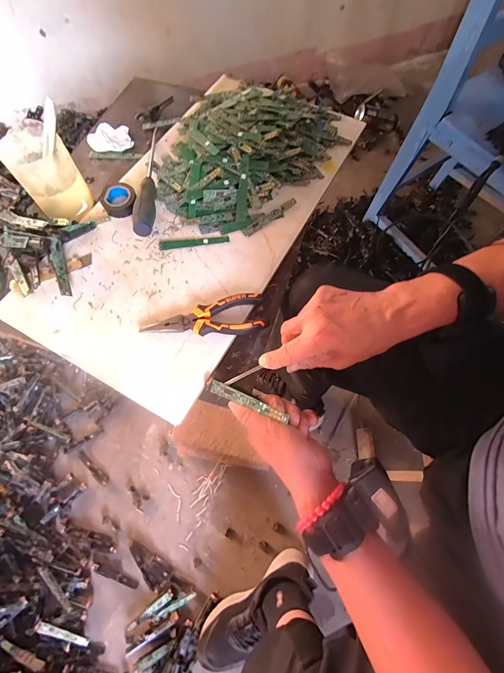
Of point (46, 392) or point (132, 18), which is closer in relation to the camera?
point (46, 392)

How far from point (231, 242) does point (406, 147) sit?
47.8 cm

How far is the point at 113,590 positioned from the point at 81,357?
56.5cm

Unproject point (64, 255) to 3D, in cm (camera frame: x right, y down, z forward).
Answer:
(-25.9, -11.2, 42.1)

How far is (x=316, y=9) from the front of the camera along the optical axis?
0.900 meters

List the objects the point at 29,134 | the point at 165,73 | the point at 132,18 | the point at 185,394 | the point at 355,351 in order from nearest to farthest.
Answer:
the point at 355,351
the point at 185,394
the point at 29,134
the point at 132,18
the point at 165,73

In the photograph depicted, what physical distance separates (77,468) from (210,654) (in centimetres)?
45.3

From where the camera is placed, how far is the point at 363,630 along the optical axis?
0.252 m

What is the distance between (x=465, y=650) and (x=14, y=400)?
904 millimetres

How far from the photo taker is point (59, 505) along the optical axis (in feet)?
2.214

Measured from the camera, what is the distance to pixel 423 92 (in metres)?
0.959

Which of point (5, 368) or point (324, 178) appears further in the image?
point (5, 368)

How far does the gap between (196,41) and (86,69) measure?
34.6cm

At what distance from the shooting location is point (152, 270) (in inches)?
16.52

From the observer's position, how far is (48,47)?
2.838 ft

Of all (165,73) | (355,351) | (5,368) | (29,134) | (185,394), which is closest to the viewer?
(355,351)

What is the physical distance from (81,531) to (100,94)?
48.82 inches

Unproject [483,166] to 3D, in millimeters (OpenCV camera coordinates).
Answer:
(404, -296, 534)

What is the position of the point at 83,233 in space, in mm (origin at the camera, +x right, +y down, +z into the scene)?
(-240, -147, 434)

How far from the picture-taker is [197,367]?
0.368 metres

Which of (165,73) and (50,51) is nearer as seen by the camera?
(50,51)

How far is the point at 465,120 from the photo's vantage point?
0.535m

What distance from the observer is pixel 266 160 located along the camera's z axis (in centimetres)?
45.7
